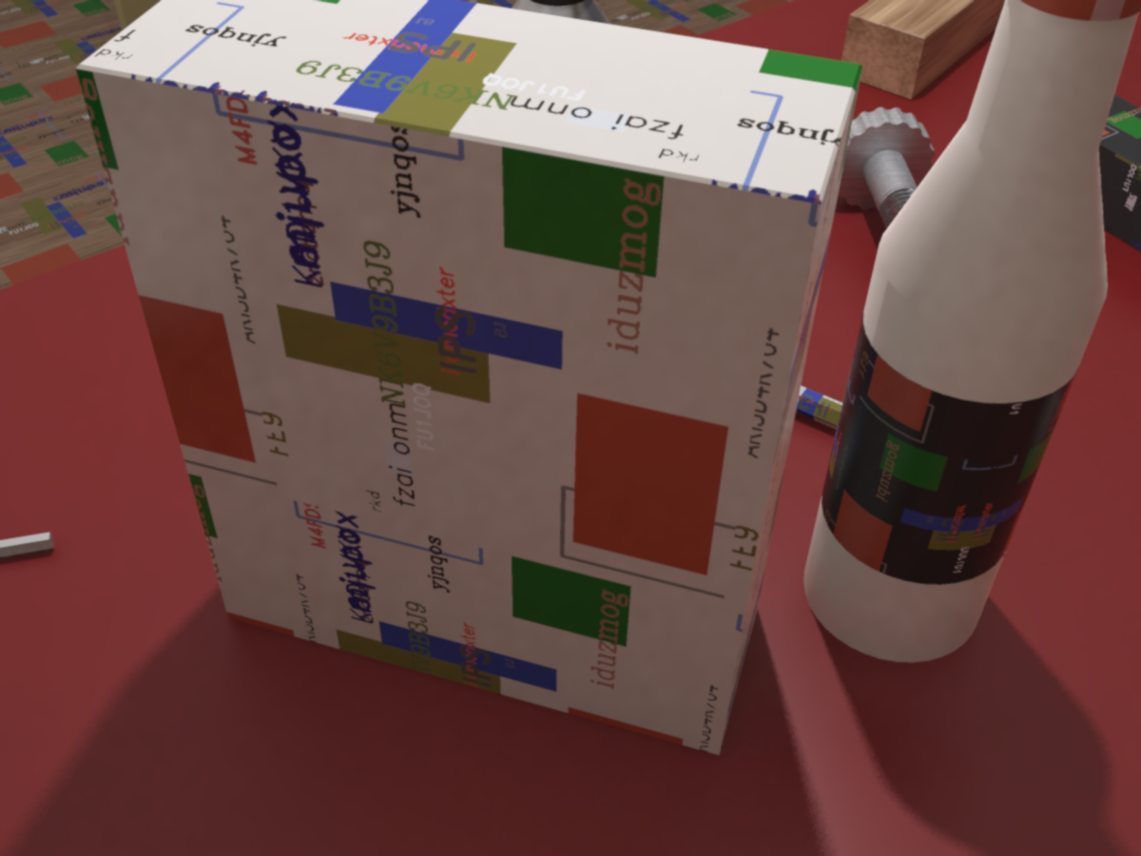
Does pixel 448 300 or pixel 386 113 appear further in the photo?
pixel 448 300

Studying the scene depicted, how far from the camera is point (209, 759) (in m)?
0.376

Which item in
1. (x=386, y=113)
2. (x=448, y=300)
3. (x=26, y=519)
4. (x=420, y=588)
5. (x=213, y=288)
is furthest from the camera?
(x=26, y=519)

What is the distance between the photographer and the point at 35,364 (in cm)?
50.6

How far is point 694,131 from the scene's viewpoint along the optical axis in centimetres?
26.0

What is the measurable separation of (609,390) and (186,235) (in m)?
0.110

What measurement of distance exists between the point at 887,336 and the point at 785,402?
6.3 centimetres

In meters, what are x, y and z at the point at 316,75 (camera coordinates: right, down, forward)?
(-0.056, -0.078, 0.275)

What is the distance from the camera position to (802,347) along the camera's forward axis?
30.4 cm

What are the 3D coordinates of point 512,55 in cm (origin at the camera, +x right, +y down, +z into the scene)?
(-1.3, -8.5, 28.4)

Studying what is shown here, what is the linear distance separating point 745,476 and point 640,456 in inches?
1.03

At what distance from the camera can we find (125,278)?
55.0 cm

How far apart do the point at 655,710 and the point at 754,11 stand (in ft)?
7.014

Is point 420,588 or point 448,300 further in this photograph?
point 420,588

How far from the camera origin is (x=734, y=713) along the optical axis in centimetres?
39.1

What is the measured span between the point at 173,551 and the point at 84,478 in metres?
0.054

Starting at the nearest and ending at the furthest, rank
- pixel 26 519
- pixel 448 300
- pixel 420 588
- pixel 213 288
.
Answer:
1. pixel 448 300
2. pixel 213 288
3. pixel 420 588
4. pixel 26 519

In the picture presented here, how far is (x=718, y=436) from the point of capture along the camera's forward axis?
29.2 centimetres

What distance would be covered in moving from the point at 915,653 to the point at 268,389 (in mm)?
222

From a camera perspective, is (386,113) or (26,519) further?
(26,519)

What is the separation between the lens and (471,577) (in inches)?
14.09

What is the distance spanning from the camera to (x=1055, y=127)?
0.944 feet

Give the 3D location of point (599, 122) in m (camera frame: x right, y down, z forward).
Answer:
(0.006, -0.065, 0.263)
